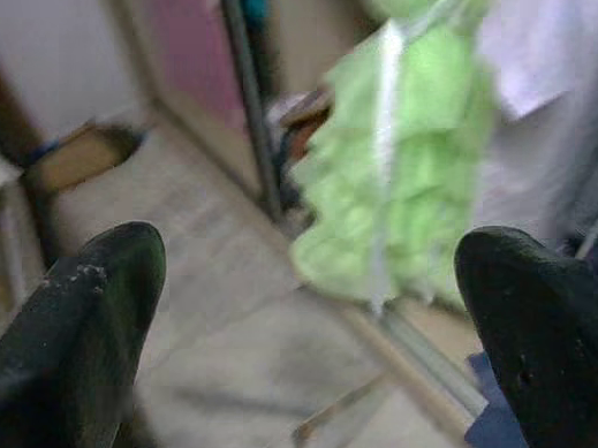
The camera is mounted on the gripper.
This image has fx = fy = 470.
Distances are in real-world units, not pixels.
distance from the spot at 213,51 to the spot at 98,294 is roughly 93.7 cm
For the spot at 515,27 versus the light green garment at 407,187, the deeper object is the light green garment at 407,187.
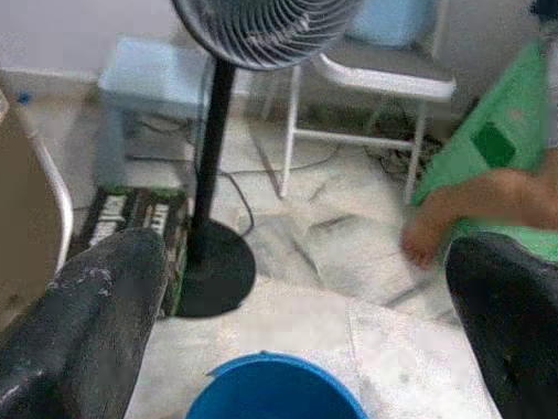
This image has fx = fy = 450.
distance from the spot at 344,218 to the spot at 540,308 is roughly 119.0 cm
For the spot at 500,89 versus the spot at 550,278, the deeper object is the spot at 500,89.
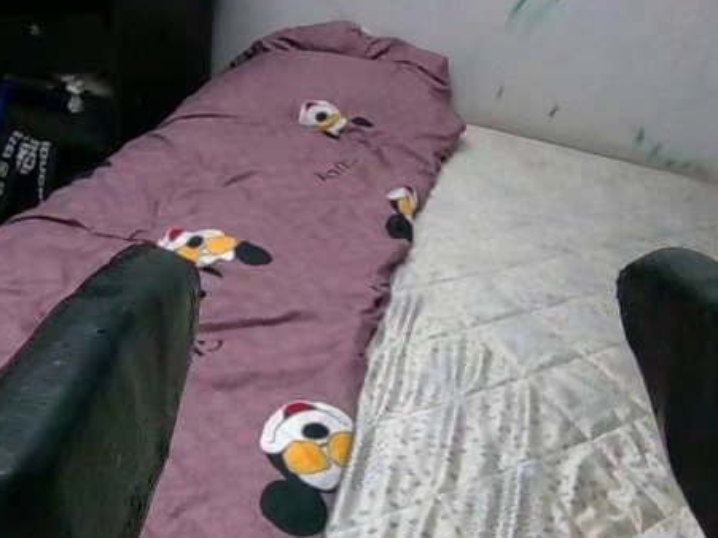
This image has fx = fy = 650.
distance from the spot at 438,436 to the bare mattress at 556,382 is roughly 16.5 cm
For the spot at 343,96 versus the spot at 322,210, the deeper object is the spot at 343,96.
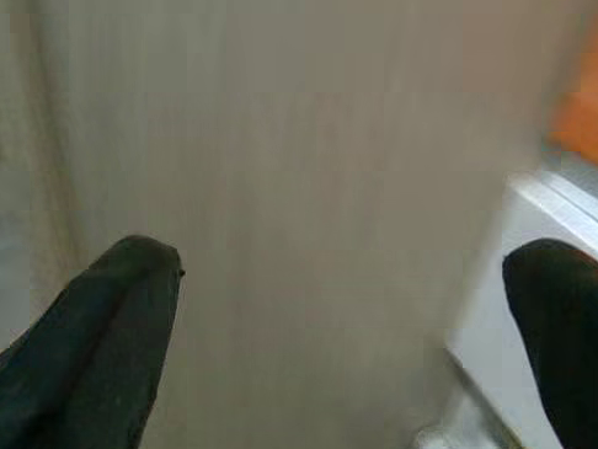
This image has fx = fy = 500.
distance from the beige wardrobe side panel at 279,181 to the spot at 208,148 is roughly 3.8 cm
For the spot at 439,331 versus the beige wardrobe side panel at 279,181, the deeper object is the spot at 439,331.
